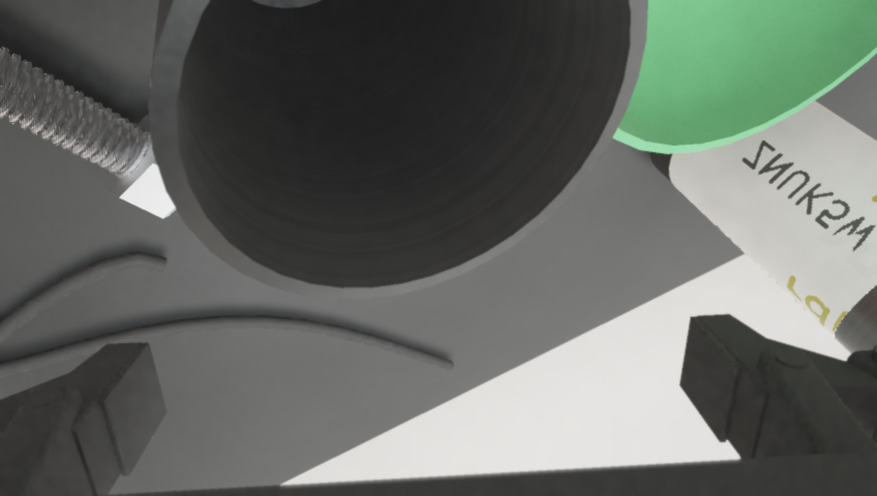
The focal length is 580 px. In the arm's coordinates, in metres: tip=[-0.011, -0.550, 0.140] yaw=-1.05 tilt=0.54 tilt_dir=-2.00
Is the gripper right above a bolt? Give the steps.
Bolt: at (85, 131)
Going straight down, the gripper lands at: (285, 61)
Error right in the image ≈ -0.056 m
Error up in the image ≈ 0.002 m
Image right, in the arm's axes = (cos(yaw), sin(yaw)) = (cos(-1.05), sin(-1.05)) = (0.498, -0.867)
Image up, in the arm's axes = (-sin(yaw), cos(yaw)) = (0.867, 0.498)
Move = error right · image right + error up · image up = -0.056 · (0.498, -0.867) + 0.002 · (0.867, 0.498) = (-0.026, 0.050) m
Target = tip + move = (-0.011, -0.550) + (-0.026, 0.050) = (-0.037, -0.500) m
Length of the move = √((-0.026)² + 0.050²) = 0.056 m
Lined up (within 0.02 m)? 0.056 ≥ 0.02, so no
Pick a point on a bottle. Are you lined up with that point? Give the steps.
Bottle: at (797, 213)
Going straight down, the gripper lands at: (285, 61)
Error right in the image ≈ 0.164 m
Error up in the image ≈ -0.060 m
Image right, in the arm's axes = (cos(yaw), sin(yaw)) = (cos(-1.05), sin(-1.05)) = (0.498, -0.867)
Image up, in the arm's axes = (-sin(yaw), cos(yaw)) = (0.867, 0.498)
Move = error right · image right + error up · image up = 0.164 · (0.498, -0.867) + (-0.060) · (0.867, 0.498) = (0.030, -0.172) m
Target = tip + move = (-0.011, -0.550) + (0.030, -0.172) = (0.019, -0.722) m
Length of the move = √(0.030² + (-0.172)²) = 0.175 m
Lined up (within 0.02 m)? 0.175 ≥ 0.02, so no
